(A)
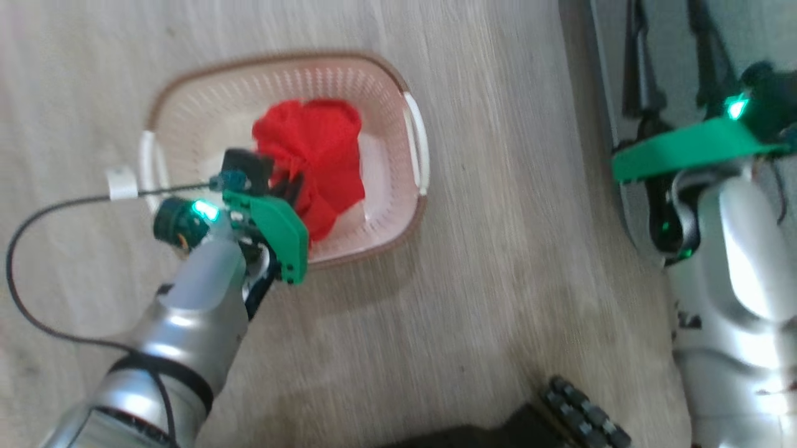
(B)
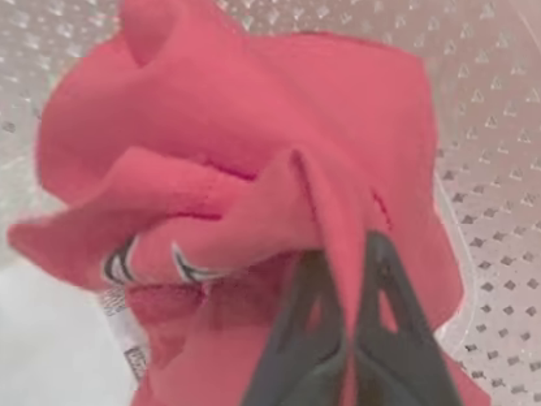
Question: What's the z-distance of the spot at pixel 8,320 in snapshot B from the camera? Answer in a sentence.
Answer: The distance from the camera to the spot at pixel 8,320 in snapshot B is 31.7cm.

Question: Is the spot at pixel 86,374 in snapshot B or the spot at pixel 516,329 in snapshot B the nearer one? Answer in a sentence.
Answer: Of the spot at pixel 86,374 in snapshot B and the spot at pixel 516,329 in snapshot B, the lower depth value goes to the spot at pixel 516,329 in snapshot B.

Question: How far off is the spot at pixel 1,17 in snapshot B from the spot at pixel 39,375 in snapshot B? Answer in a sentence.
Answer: Going straight from the spot at pixel 39,375 in snapshot B to the spot at pixel 1,17 in snapshot B covers 16.8cm.

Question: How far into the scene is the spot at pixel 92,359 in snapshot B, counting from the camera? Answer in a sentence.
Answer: The spot at pixel 92,359 in snapshot B is at a depth of 31.8cm.

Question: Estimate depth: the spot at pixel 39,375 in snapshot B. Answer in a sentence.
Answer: The scene depth at the spot at pixel 39,375 in snapshot B is 31.4cm.

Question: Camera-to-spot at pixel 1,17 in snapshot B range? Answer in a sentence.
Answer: Along the camera's viewing axis, the spot at pixel 1,17 in snapshot B is 22.7cm out.

